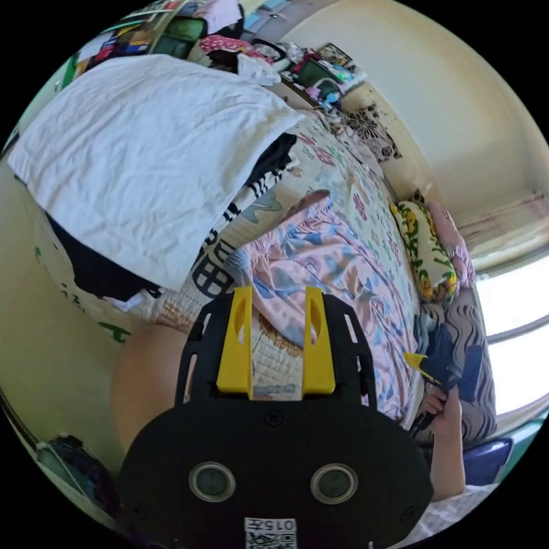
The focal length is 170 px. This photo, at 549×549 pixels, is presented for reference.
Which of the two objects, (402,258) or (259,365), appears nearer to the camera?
(259,365)

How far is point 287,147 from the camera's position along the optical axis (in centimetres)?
28.3

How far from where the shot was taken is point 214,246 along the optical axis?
250mm

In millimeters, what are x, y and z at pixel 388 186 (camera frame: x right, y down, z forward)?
(1478, -1173, 1786)

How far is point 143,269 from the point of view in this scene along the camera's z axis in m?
0.109

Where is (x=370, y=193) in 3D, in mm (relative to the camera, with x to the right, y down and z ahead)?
(670, -579, 1021)

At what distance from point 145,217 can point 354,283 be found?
49.2 cm

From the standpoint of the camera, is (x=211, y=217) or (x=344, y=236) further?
(x=344, y=236)

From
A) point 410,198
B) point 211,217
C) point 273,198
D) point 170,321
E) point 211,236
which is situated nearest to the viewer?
point 211,217

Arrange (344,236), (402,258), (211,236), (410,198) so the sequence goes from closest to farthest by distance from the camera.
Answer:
(211,236) < (344,236) < (402,258) < (410,198)

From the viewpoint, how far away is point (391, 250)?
0.865m

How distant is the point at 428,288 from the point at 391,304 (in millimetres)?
1025

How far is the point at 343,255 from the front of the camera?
0.464 m

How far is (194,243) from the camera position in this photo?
0.473ft

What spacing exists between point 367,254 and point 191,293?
23.77 inches

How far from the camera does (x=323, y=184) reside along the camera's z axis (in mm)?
564

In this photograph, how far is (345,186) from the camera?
70.9cm

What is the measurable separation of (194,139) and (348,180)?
0.891m

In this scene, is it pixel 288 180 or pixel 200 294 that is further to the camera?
pixel 288 180

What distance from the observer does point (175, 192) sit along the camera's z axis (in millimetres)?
122

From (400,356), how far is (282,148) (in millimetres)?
851

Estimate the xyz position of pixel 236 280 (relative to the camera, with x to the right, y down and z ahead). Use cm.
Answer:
(-5.5, 0.9, 24.5)

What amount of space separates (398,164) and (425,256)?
1336 millimetres
